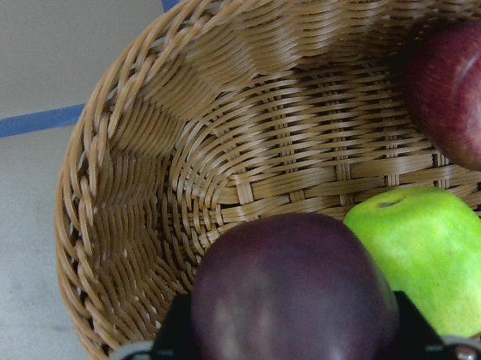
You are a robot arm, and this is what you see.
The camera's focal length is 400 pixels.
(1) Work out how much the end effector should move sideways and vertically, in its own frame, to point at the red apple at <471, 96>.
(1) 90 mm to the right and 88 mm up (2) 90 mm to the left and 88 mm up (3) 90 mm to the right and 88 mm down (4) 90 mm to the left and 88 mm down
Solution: (1) 90 mm to the right and 88 mm up
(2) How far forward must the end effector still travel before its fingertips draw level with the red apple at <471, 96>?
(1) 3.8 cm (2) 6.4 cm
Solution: (1) 3.8 cm
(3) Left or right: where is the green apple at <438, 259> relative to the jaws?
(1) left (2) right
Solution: (2) right
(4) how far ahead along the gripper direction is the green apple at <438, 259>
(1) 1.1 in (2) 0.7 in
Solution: (1) 1.1 in
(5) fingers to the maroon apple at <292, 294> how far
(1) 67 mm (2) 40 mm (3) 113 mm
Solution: (2) 40 mm
